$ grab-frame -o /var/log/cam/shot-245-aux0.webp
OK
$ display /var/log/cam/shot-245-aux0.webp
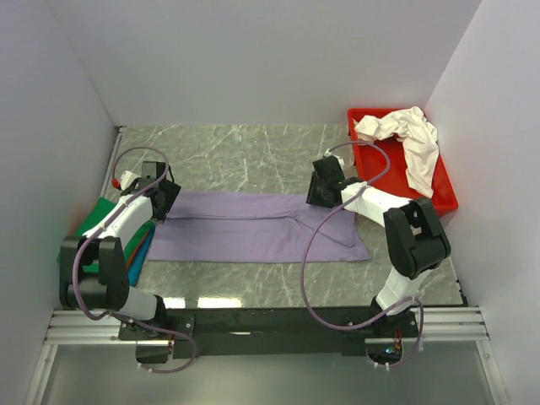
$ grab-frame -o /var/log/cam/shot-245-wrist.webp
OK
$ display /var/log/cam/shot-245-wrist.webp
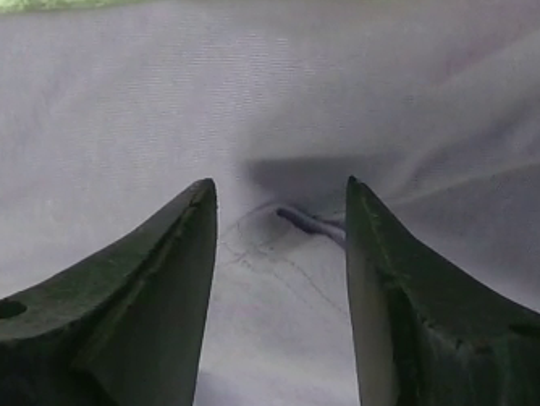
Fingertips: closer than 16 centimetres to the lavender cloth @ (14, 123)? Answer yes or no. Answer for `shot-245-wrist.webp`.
Yes.
